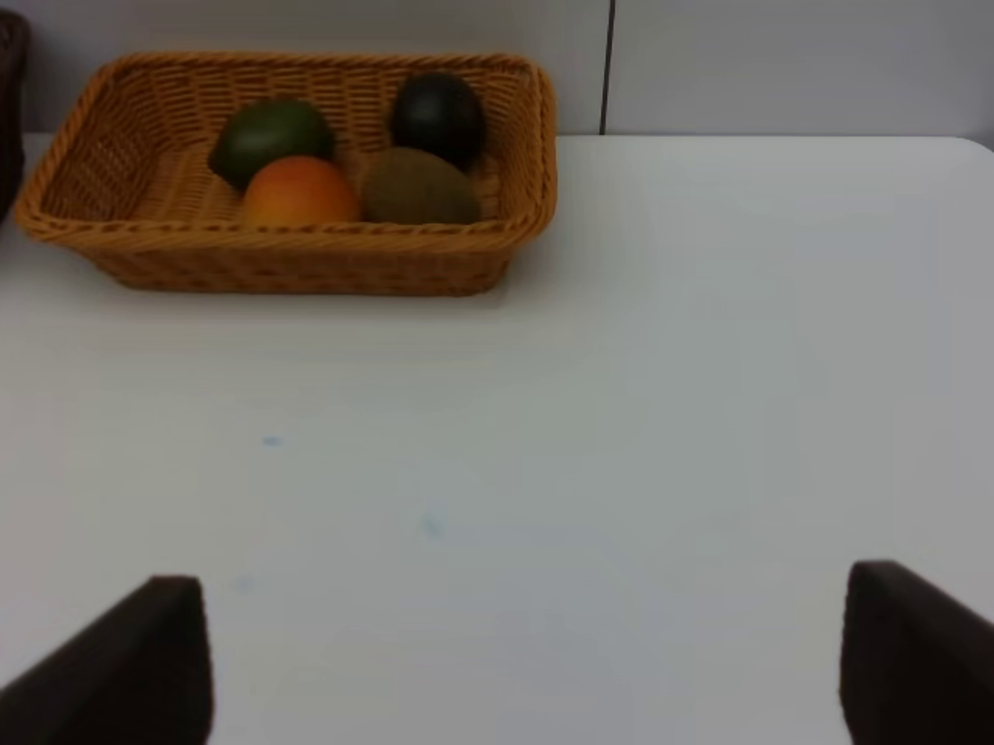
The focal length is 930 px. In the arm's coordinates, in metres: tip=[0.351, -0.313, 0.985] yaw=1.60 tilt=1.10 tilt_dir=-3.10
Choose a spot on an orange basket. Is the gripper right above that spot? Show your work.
Orange basket: at (297, 256)
Spot straight below the gripper: below the image
Error right in the image ~ -0.106 m
Error up in the image ~ 0.293 m
Image right, in the arm's axes = (cos(yaw), sin(yaw)) = (cos(1.60), sin(1.60)) = (-0.029, 1.000)
Image up, in the arm's axes = (-sin(yaw), cos(yaw)) = (-1.000, -0.029)
Move = error right * image right + error up * image up = -0.106 * (-0.029, 1.000) + 0.293 * (-1.000, -0.029) = (-0.290, -0.114) m
Target = tip + move = (0.351, -0.313) + (-0.290, -0.114) = (0.061, -0.427) m
Length of the move = sqrt((-0.290)**2 + (-0.114)**2) = 0.312 m
Lined up (within 0.02 m)? 0.312 >= 0.02, so no
